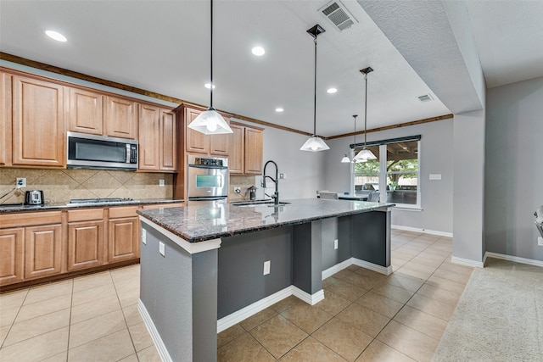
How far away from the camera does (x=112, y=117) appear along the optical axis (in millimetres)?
3197

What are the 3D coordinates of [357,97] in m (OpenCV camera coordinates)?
(1.50, -1.45, 3.96)

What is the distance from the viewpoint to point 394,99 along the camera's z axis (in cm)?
404

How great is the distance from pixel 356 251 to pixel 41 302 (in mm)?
3621

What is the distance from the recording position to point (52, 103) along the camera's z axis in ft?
9.10

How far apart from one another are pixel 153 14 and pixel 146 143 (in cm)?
194

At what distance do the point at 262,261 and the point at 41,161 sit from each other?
2.93 metres

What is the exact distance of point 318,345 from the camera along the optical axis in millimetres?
1654

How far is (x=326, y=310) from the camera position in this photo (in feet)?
6.86

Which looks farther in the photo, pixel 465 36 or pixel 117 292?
pixel 117 292

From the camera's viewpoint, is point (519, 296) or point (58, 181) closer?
point (519, 296)

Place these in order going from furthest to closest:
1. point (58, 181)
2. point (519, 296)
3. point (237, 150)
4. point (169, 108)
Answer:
1. point (237, 150)
2. point (169, 108)
3. point (58, 181)
4. point (519, 296)

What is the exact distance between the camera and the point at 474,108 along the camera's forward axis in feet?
10.3

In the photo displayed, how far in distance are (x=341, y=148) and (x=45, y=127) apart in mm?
6386

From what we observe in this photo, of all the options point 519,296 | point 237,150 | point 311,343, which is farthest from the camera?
point 237,150

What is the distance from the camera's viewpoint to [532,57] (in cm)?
276

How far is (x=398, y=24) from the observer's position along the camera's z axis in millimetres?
1494

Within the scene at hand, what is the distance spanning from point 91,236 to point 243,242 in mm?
2220

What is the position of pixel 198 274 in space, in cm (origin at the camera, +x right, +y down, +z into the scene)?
(-39, 49, 120)

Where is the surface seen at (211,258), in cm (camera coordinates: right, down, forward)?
(-33, 42, 124)

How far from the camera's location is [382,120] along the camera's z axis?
5.38 meters

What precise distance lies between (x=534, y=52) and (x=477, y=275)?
2777 mm

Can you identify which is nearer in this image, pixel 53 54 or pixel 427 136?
pixel 53 54
